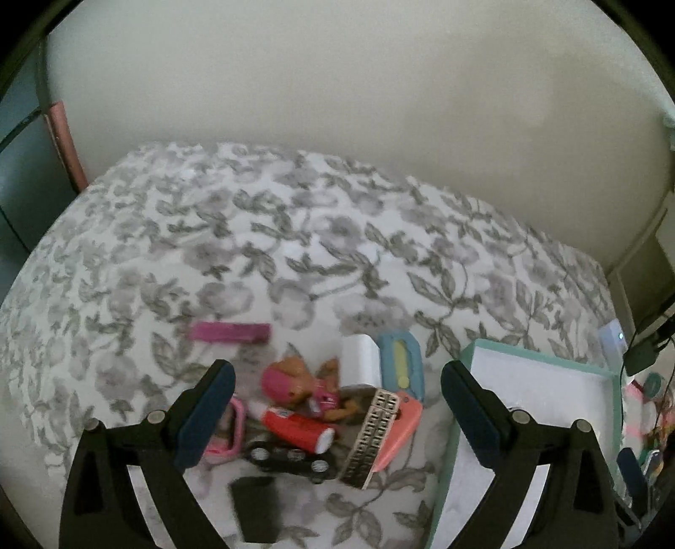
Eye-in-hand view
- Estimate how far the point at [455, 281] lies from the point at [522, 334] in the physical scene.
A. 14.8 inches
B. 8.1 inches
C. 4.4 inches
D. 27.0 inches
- C
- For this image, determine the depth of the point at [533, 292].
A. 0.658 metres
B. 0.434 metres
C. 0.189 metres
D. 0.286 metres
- D
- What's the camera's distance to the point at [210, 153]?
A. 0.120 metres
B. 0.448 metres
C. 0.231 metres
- B
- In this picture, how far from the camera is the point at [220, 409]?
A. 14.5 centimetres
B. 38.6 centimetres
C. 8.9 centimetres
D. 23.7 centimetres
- C
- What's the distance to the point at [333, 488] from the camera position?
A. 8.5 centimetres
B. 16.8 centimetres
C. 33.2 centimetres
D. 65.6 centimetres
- B
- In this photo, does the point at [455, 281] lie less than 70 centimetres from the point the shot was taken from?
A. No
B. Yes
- B
